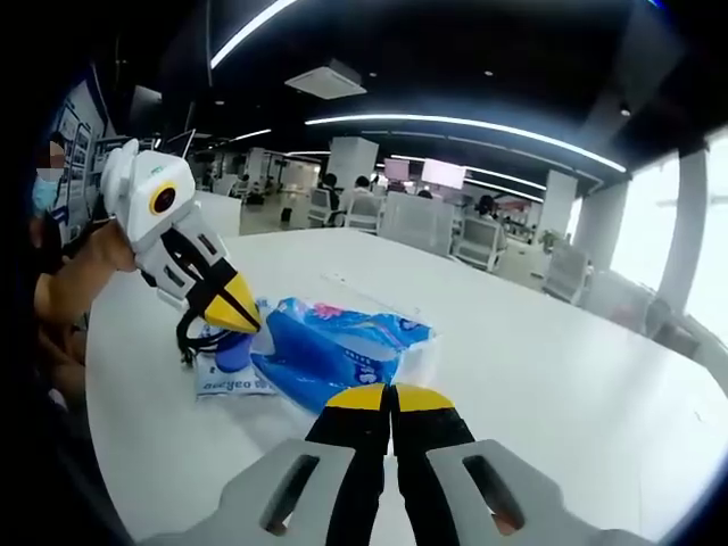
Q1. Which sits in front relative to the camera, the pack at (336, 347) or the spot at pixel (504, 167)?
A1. the pack at (336, 347)

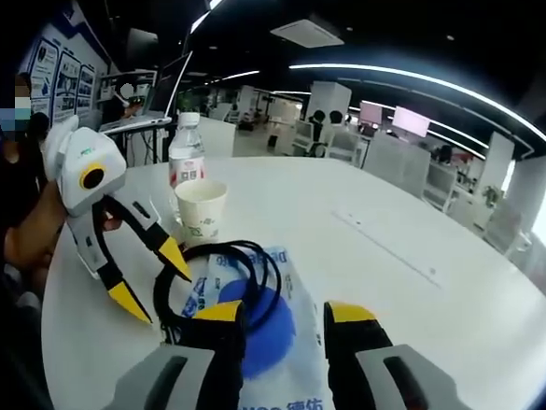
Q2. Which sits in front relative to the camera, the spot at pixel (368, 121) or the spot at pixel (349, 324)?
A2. the spot at pixel (349, 324)

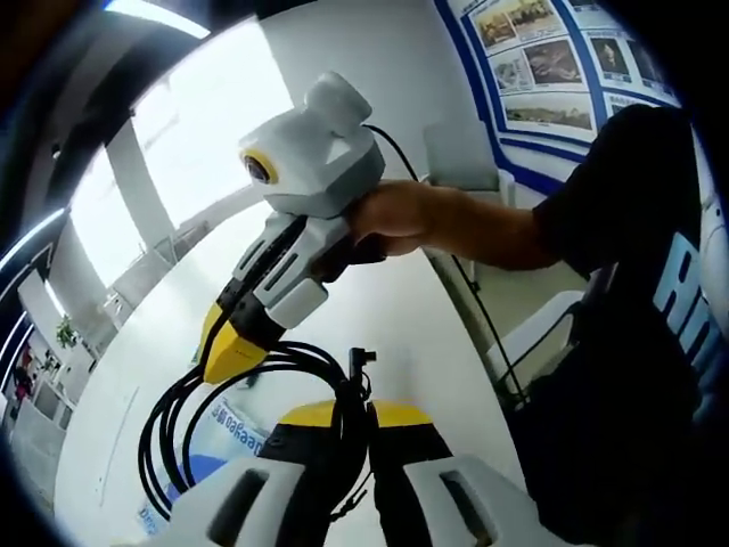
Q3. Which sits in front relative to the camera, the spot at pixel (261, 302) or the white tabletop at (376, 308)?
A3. the spot at pixel (261, 302)

